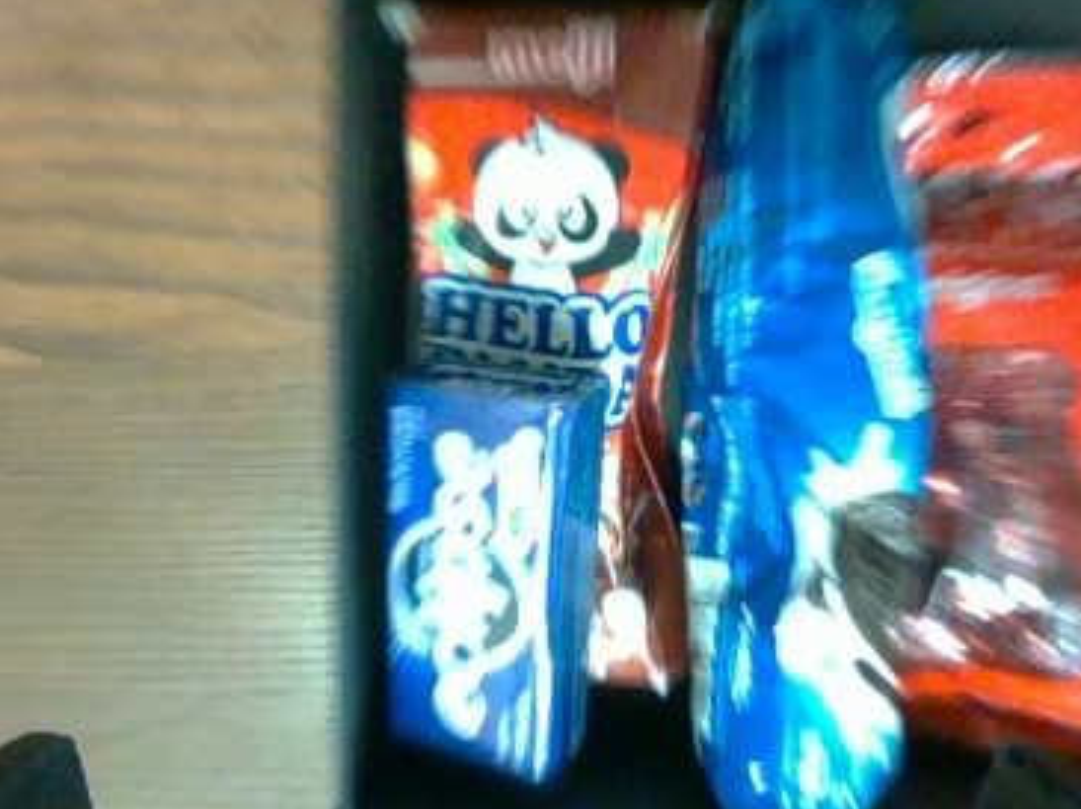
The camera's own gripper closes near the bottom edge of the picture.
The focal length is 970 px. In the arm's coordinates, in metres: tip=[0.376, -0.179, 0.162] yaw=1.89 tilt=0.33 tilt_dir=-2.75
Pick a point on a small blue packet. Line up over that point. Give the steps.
Small blue packet: pixel (493, 478)
Spot straight below the gripper: (528, 575)
Offset right in the picture ≈ -0.007 m
Offset up in the picture ≈ 0.018 m
Picture right, in the arm's axes = (cos(yaw), sin(yaw)) = (cos(1.89), sin(1.89)) = (-0.314, 0.949)
Picture up, in the arm's axes = (-sin(yaw), cos(yaw)) = (-0.949, -0.314)
Move = offset right * picture right + offset up * picture up = -0.007 * (-0.314, 0.949) + 0.018 * (-0.949, -0.314) = (-0.015, -0.012) m
Goal = tip + move = (0.376, -0.179) + (-0.015, -0.012) = (0.361, -0.191) m
Length of the move = sqrt((-0.015)^2 + (-0.012)^2) = 0.019 m
Already lined up (within 0.02 m)? 0.019 < 0.02, so yes
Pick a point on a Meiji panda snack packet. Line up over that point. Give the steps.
Meiji panda snack packet: pixel (558, 93)
Spot straight below the gripper: (528, 575)
Offset right in the picture ≈ 0.004 m
Offset up in the picture ≈ 0.089 m
Picture right, in the arm's axes = (cos(yaw), sin(yaw)) = (cos(1.89), sin(1.89)) = (-0.314, 0.949)
Picture up, in the arm's axes = (-sin(yaw), cos(yaw)) = (-0.949, -0.314)
Move = offset right * picture right + offset up * picture up = 0.004 * (-0.314, 0.949) + 0.089 * (-0.949, -0.314) = (-0.086, -0.024) m
Goal = tip + move = (0.376, -0.179) + (-0.086, -0.024) = (0.290, -0.203) m
Length of the move = sqrt((-0.086)^2 + (-0.024)^2) = 0.089 m
Already lined up (within 0.02 m)? 0.089 >= 0.02, so no
